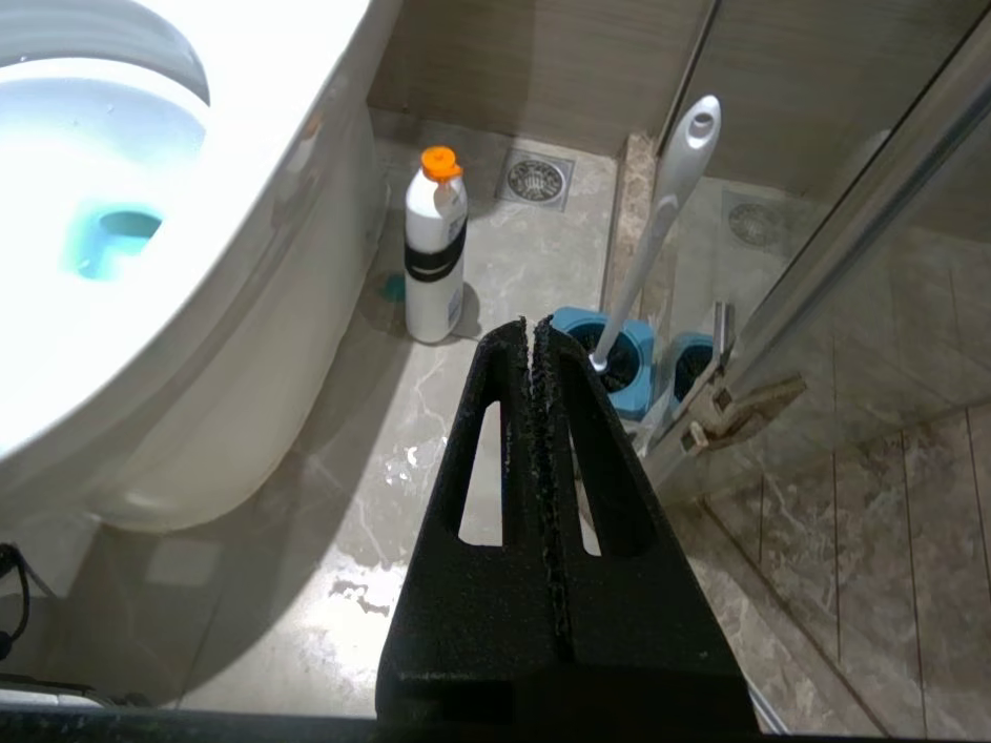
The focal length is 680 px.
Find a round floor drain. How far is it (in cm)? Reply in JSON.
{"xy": [532, 177], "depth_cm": 92.8}
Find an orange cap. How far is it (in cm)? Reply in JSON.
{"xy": [439, 156], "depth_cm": 57.8}
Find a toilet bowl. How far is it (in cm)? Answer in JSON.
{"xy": [88, 182], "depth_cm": 58.0}
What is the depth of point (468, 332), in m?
0.804
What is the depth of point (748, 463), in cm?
71.1
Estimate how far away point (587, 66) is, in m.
0.842
